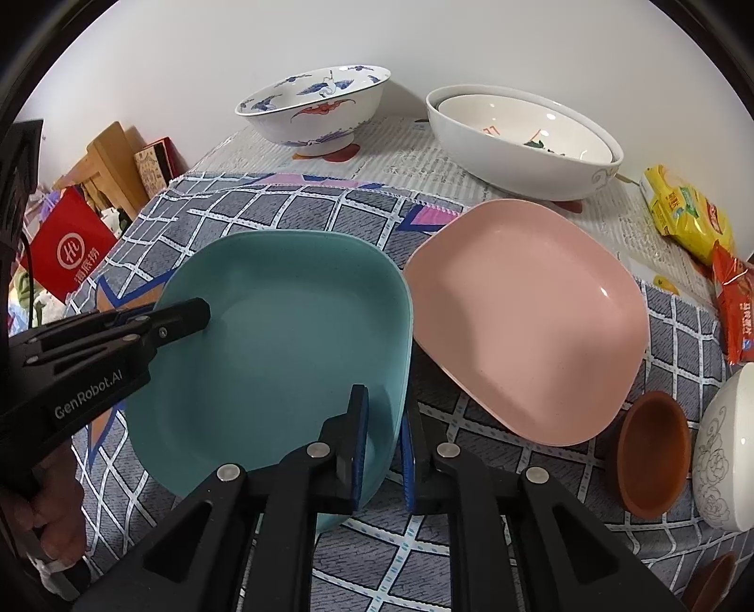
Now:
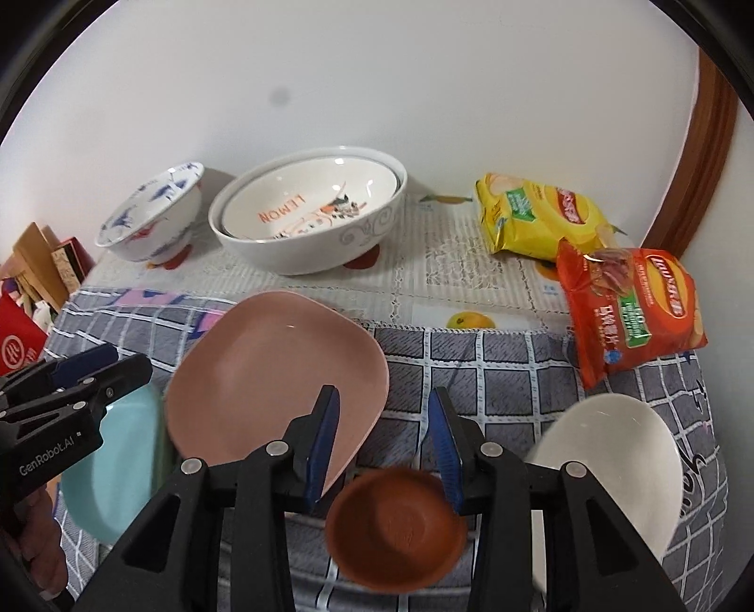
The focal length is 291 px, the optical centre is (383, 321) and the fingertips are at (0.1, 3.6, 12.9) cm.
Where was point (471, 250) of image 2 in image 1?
[648, 227]
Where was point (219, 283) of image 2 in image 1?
[417, 183]
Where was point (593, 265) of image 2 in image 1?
[740, 268]
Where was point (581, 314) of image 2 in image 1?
[729, 305]
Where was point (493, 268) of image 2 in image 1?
[664, 247]
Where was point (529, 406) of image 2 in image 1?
[697, 368]
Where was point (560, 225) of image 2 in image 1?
[710, 229]
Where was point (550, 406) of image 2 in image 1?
[709, 372]
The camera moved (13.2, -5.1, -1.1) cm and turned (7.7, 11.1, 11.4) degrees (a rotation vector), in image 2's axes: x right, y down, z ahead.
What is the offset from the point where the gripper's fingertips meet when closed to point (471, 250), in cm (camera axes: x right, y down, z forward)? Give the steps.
Same point in image 1: (648, 227)
Lens distortion: too large to triangulate
Depth by eye ≈ 28.1 cm
Right of the camera ≈ 9.0 cm
Down from the camera ≈ -7.2 cm
Offset = (right, down, depth) - fingertips = (9.0, -7.2, 28.1) - (0.1, 3.6, 12.9) = (8.9, -10.8, 15.2) cm
Between the fingers? no
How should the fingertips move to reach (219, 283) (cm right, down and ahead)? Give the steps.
Same point in image 1: (417, 183)
Lens distortion: too large to triangulate
Depth by eye ≈ 26.6 cm
Right of the camera ≈ -17.0 cm
Down from the camera ≈ -3.9 cm
Offset = (right, down, depth) - fingertips = (-17.0, -3.9, 26.6) - (0.1, 3.6, 12.9) = (-17.1, -7.5, 13.7) cm
Between the fingers? no
